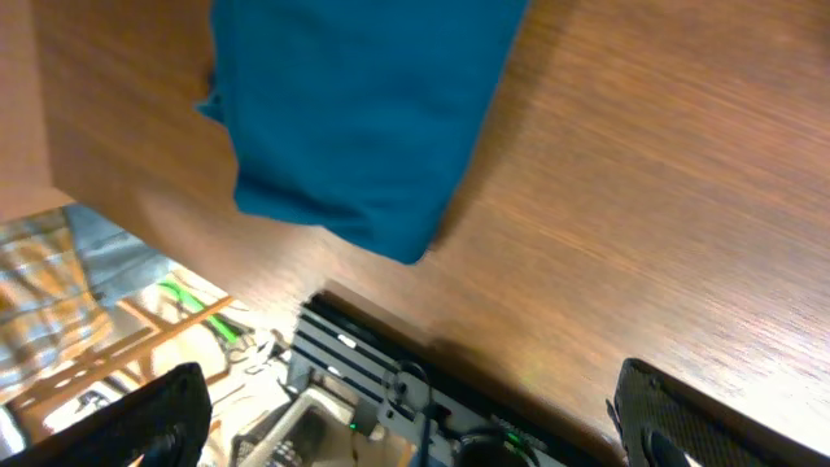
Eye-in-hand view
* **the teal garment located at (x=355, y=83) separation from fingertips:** 197 mm
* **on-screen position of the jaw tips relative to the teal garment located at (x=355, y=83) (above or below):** below
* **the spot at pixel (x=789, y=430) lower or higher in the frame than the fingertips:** lower
